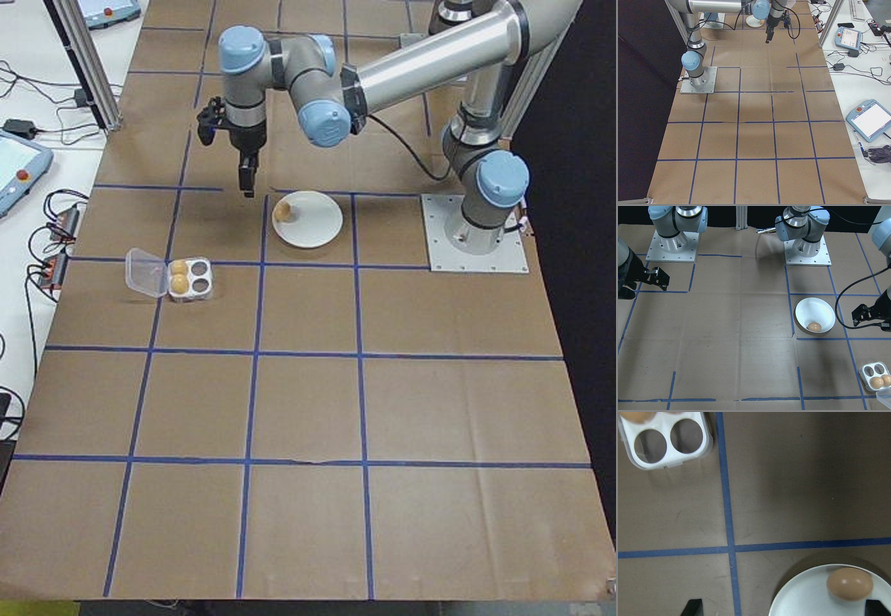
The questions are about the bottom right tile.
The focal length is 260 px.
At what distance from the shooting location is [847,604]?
14.12 inches

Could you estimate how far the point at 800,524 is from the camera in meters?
0.353

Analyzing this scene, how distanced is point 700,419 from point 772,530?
0.546ft

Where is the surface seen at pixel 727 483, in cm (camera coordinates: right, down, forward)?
(-3.6, -4.1, 35.2)

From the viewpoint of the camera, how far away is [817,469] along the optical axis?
341mm

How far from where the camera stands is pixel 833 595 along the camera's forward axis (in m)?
0.359

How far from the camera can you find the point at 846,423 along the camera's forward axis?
330mm

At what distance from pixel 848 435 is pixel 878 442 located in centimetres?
3.8

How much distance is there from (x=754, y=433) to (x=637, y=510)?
19.2 cm

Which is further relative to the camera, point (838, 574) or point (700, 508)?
point (700, 508)

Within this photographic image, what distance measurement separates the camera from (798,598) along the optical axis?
362 mm

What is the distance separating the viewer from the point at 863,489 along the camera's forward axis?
340 mm

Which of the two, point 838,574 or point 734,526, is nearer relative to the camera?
point 838,574

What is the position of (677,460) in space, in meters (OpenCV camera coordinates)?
(-0.094, -0.065, 0.321)

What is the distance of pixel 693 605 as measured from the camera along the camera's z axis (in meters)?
0.132

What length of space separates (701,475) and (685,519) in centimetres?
6.4

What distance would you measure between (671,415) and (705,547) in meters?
0.175

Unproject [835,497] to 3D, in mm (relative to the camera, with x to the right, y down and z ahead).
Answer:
(106, -21, 344)

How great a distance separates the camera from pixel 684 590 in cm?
38.0

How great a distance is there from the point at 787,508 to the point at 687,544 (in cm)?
14.7

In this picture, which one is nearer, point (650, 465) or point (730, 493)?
point (650, 465)
